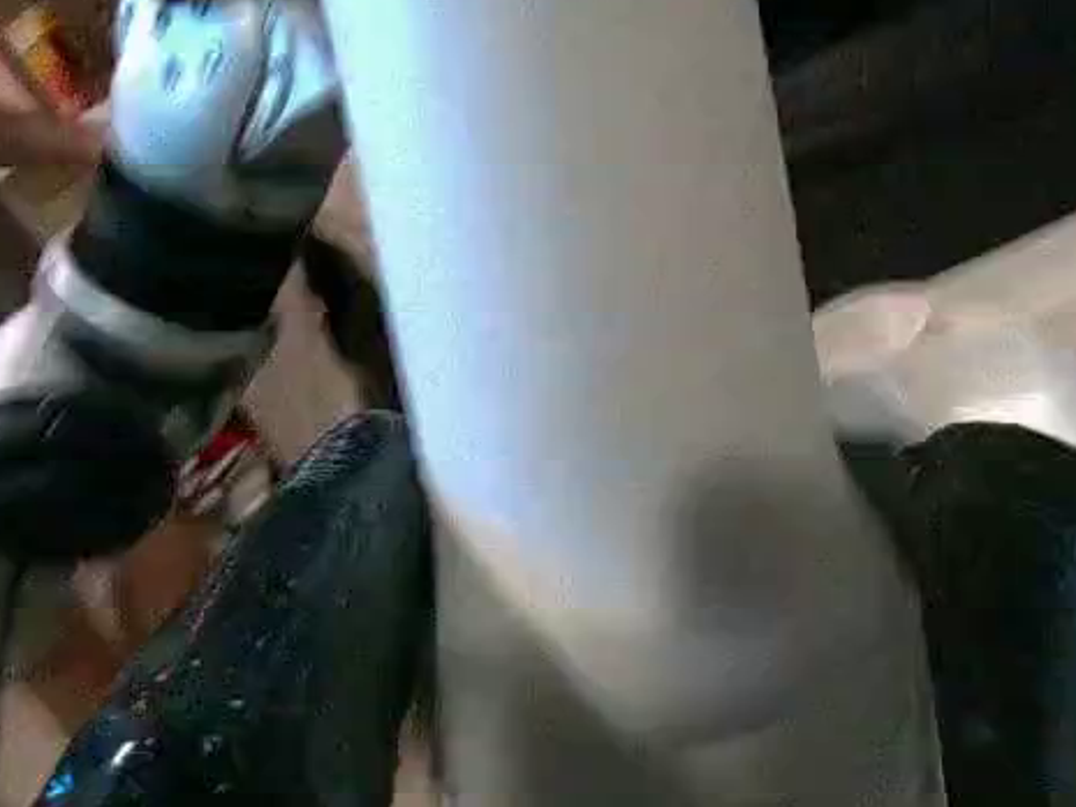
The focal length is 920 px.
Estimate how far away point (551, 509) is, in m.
0.078
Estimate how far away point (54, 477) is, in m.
0.288
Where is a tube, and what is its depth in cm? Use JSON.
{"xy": [586, 294], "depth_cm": 7.6}
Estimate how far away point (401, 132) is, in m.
0.080
